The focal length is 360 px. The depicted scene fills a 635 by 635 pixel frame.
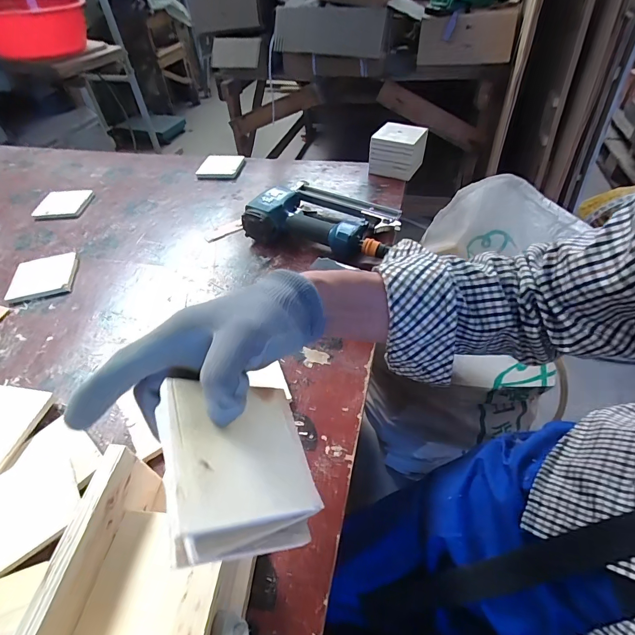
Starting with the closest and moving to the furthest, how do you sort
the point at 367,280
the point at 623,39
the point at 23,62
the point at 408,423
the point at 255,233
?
the point at 367,280 < the point at 255,233 < the point at 408,423 < the point at 623,39 < the point at 23,62

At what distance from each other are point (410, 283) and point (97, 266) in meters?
0.532

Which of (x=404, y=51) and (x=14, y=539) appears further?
(x=404, y=51)

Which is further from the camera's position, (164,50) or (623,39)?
(164,50)

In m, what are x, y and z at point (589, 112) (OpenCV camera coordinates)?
(0.891, -0.670, 1.186)

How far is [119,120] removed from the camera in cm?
198.5

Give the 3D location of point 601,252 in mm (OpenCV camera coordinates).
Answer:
(211, -49, 270)

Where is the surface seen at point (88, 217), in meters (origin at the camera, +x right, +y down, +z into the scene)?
(-0.441, -0.193, 0.699)

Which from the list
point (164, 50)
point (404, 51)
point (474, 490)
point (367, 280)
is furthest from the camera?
point (164, 50)

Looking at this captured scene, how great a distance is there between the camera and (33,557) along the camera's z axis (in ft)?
1.030

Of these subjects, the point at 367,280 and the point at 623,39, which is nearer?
the point at 367,280

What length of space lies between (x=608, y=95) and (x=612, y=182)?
847 millimetres

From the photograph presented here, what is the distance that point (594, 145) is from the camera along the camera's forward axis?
1.281 metres

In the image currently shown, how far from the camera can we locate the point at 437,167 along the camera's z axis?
4.776ft

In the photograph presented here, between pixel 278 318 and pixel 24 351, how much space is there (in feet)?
1.479

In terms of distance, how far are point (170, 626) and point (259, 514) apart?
0.126 metres

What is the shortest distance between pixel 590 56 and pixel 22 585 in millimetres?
1783

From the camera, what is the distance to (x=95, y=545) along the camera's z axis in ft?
0.874

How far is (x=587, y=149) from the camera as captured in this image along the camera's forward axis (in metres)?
1.294

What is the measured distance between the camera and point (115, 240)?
2.105 ft

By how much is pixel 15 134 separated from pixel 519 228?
1.854 m

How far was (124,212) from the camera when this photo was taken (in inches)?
27.46

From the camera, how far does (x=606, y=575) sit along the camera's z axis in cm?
31.9
